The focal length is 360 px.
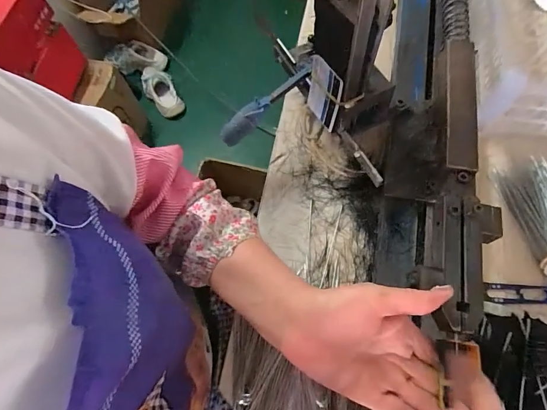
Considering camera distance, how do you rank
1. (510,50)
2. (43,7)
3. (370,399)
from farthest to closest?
(43,7) > (510,50) > (370,399)

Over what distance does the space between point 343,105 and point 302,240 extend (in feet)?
0.596

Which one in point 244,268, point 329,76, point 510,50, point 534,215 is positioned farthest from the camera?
point 510,50

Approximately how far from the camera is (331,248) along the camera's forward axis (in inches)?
18.74

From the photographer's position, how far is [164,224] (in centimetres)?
34.7

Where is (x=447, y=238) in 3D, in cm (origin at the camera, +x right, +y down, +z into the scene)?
(15.1, 2.9, 30.6)

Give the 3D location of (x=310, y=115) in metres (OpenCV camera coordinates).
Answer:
(0.057, -0.137, 0.549)

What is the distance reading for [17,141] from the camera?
0.709 ft

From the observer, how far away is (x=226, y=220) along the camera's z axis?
345 mm

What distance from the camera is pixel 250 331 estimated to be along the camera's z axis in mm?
430

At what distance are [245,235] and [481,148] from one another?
377 millimetres

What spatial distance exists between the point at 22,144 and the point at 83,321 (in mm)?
109

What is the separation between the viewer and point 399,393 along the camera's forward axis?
0.899 ft

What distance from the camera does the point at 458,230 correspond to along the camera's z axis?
305 mm

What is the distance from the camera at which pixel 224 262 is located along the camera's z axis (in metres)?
0.328

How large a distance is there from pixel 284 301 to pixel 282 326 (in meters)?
0.020

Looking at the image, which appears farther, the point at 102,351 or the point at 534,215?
the point at 534,215

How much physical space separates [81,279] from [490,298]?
0.439m

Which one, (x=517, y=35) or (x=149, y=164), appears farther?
(x=517, y=35)

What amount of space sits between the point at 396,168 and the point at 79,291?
1.192 ft

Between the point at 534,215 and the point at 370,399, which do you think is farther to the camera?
the point at 534,215

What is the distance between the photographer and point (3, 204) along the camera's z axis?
0.200 meters

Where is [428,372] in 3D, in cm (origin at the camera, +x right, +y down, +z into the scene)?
(12.2, 13.1, 27.9)
